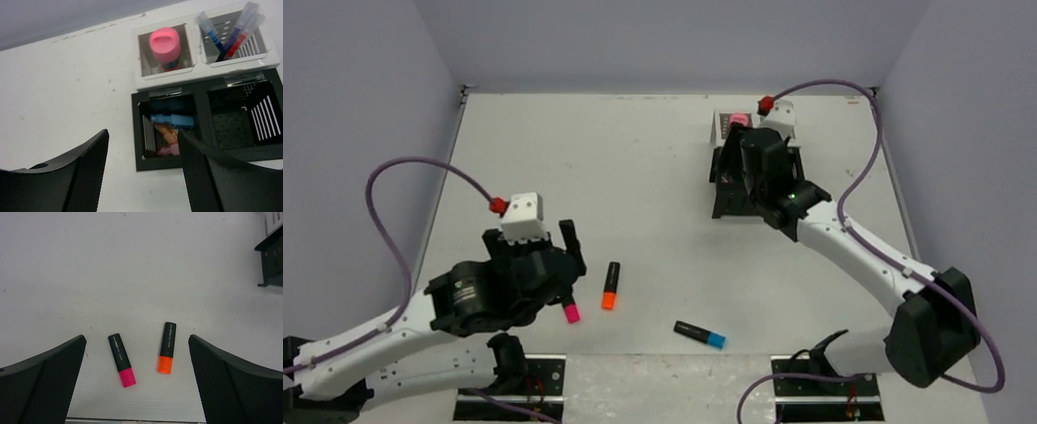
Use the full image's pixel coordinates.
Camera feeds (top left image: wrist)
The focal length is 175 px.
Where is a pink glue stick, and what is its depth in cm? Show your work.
Pixel: (164, 44)
Edge pixels: (151, 51), (180, 46)
Size in pixels = sqrt((180 - 151)^2 + (51 - 46)^2) = 29 px
Actual size: about 4.0 cm
Distance from the camera = focal length * actual size / size in pixels = 175 * 4.0 / 29 = 24.1 cm
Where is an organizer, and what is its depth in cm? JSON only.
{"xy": [201, 94], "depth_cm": 22.3}
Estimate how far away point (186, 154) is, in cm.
12.2
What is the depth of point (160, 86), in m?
0.243
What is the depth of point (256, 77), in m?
0.213
